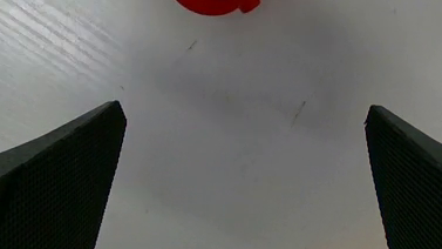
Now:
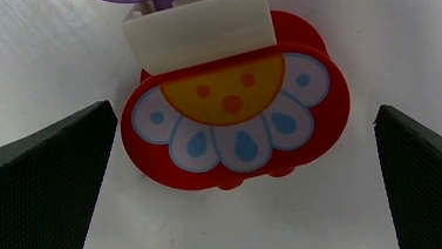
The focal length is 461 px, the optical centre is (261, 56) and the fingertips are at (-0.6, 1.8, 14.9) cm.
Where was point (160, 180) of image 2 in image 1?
[201, 11]
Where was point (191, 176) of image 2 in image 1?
[222, 2]
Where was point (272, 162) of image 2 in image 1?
out of view
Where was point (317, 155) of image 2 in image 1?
out of view
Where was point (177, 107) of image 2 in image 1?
out of view
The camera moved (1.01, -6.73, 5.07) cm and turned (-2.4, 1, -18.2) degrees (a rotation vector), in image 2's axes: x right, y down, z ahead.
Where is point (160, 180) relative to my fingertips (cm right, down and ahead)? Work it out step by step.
In image 1: (201, 11)
Lens distortion: small
With the camera's turn undone = (201, 11) rotated by (2.4, -1, 18.2) degrees = (213, -26)
Parallax in y = -26 - 180 = -206 px
Pixels from centre = -26 - 56 = -82 px
Depth = (focal length * move down - pixels from centre * move ahead) / parallax = (461 * (-6.73) - (-82) * 5.07) / (-206) = (-3102.53 - (-415.74)) / (-206) = -2686.79 / (-206) = 13.0 cm
Right of the camera = (x - centre x) * depth / focal length = (160 - 261) * 13.0 / 461 = -2.8 cm
Down from the camera = (y - centre y) * depth / focal length = (180 - 56) * 13.0 / 461 = 3.5 cm
Offset = (right, down, depth) - fingertips = (-2.8, 3.5, 13.0) - (-0.6, 1.8, 14.9) = (-2.2, 1.7, -1.9) cm
Is that point where the fingertips would close? maybe
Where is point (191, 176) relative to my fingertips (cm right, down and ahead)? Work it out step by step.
In image 1: (222, 2)
Lens distortion: small
With the camera's turn undone = (222, 2) rotated by (2.4, -1, 18.2) degrees = (236, -28)
Parallax in y = -28 - 176 = -204 px
Pixels from centre = -28 - 56 = -84 px
Depth = (focal length * move down - pixels from centre * move ahead) / parallax = (461 * (-6.73) - (-84) * 5.07) / (-204) = (-3102.53 - (-425.88)) / (-204) = -2676.65 / (-204) = 13.1 cm
Right of the camera = (x - centre x) * depth / focal length = (191 - 261) * 13.1 / 461 = -2.0 cm
Down from the camera = (y - centre y) * depth / focal length = (176 - 56) * 13.1 / 461 = 3.4 cm
Offset = (right, down, depth) - fingertips = (-2.0, 3.4, 13.1) - (-0.6, 1.8, 14.9) = (-1.4, 1.6, -1.8) cm
Is that point where the fingertips would close? yes
